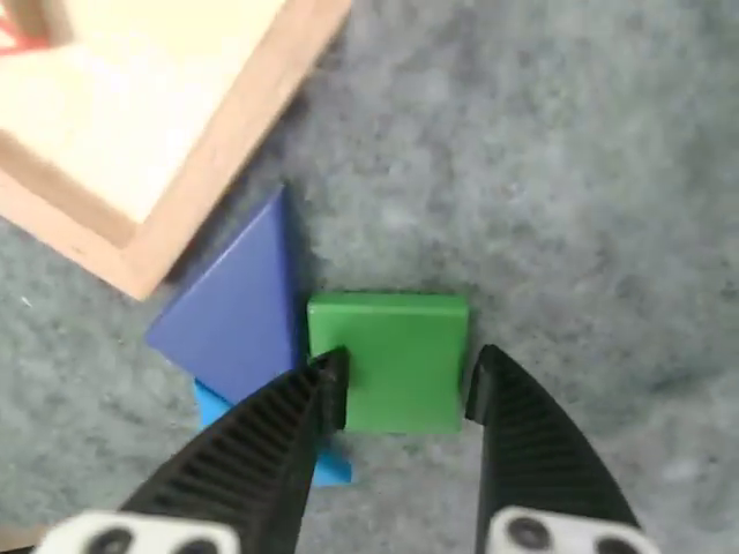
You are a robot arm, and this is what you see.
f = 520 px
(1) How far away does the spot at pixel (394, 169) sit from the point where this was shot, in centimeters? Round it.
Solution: Roughly 10 cm
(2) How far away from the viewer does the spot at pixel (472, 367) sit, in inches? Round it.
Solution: Roughly 5 in
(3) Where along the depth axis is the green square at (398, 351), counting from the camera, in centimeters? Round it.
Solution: Roughly 11 cm
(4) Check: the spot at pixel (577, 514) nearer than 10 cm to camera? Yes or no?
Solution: Yes
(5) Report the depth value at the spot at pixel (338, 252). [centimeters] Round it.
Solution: Roughly 11 cm
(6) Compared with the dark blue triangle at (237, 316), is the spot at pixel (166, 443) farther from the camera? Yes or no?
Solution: Yes
